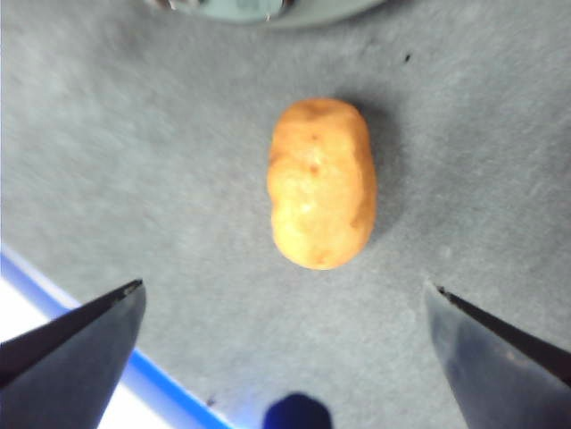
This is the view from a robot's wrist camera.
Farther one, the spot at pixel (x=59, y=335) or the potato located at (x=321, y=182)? The potato located at (x=321, y=182).
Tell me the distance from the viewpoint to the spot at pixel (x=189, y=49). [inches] 11in.
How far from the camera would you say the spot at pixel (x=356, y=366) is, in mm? 244mm.
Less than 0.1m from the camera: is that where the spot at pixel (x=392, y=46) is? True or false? False.
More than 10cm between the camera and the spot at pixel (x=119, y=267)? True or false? True.
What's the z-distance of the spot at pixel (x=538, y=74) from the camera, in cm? 22cm.
